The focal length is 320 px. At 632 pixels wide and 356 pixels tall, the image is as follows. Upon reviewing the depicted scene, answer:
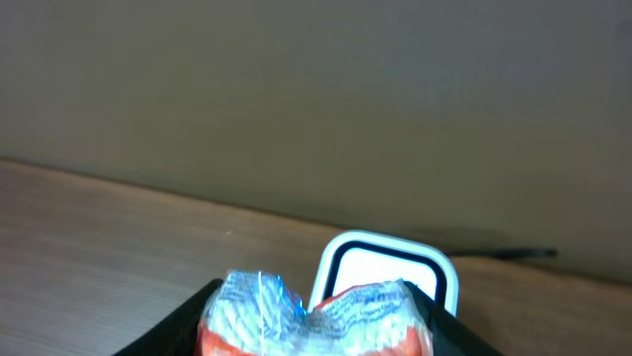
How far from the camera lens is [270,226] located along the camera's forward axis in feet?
1.128

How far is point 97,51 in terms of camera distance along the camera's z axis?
28.1 centimetres

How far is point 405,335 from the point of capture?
7.2cm

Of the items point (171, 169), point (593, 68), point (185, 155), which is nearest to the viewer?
point (593, 68)

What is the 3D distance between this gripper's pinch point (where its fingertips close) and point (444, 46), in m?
0.174

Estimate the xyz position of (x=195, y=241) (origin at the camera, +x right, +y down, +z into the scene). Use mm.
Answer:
(-124, 68, 336)

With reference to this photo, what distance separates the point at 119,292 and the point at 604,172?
41.1 cm

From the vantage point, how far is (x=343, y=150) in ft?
0.925

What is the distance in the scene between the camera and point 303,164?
0.309m

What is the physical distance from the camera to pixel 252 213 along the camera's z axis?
0.359 m

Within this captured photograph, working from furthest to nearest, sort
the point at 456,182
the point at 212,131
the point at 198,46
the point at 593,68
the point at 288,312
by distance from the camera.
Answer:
the point at 212,131 > the point at 456,182 > the point at 198,46 > the point at 593,68 > the point at 288,312

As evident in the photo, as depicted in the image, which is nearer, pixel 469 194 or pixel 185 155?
pixel 469 194

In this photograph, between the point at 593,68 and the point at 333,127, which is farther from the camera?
the point at 333,127

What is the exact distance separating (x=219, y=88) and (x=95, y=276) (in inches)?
8.83

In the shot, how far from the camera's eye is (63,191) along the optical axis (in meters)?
0.400

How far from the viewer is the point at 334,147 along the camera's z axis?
28.2cm

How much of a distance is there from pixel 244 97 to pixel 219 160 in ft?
0.309

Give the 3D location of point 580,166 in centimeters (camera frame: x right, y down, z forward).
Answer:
(19.0, -0.7, 22.6)

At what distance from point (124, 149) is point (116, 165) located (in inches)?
1.71

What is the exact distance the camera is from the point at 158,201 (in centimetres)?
37.9

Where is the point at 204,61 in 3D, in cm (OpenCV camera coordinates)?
(-8.7, -9.3, 25.7)

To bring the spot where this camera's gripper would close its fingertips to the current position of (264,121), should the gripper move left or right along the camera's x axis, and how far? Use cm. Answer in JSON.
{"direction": "left", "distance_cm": 4.3}

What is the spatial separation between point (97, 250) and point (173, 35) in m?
0.239

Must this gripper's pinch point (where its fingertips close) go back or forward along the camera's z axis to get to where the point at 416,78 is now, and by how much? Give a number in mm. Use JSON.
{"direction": "forward", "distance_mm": 122}

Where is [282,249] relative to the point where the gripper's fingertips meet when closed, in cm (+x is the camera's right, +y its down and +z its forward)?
(-3.0, 3.8, 22.9)

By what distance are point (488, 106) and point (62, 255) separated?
0.420m

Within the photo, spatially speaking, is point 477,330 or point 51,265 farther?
point 51,265
